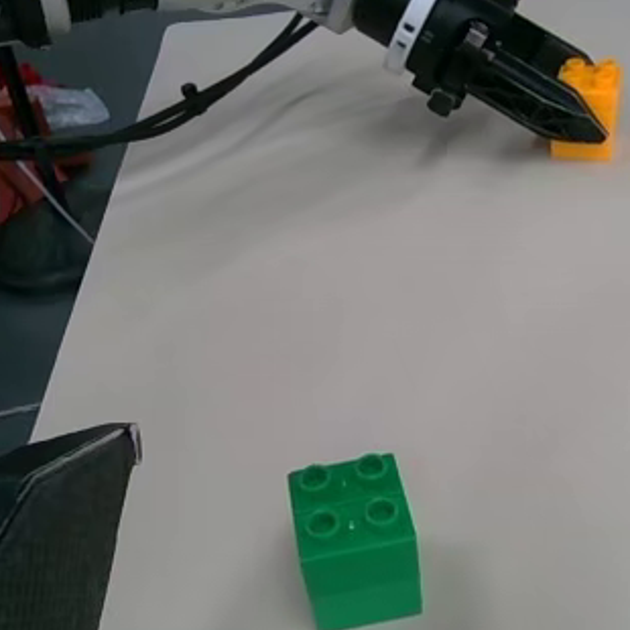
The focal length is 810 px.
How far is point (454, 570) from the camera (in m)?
0.236
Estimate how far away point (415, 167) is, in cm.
42.8
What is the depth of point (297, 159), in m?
0.447
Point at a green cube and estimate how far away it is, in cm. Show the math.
Position in the image: (354, 533)
Edges: (341, 464), (372, 622)
Span in pixels = √((372 − 341)² + (622 − 464)²) = 161 px
Real span ≈ 4.5 cm
Depth = focal length × real span ÷ span in pixels = 810 × 4.5 ÷ 161 = 22.6 cm
